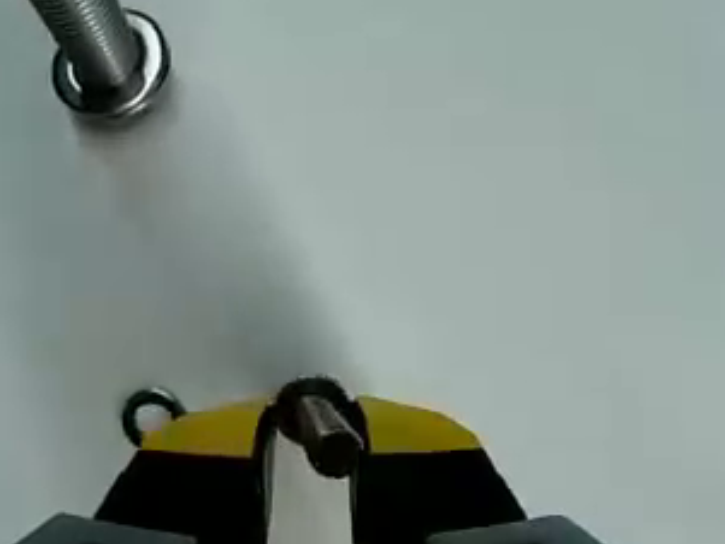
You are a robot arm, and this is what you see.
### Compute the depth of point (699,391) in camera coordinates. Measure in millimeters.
177 mm.

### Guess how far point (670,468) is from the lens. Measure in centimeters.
17.1 cm.

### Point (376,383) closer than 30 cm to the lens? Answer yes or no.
Yes.

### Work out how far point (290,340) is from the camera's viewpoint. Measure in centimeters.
14.9 cm.

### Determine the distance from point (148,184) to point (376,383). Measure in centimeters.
9.3 cm.

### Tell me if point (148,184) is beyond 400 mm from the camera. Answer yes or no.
No.

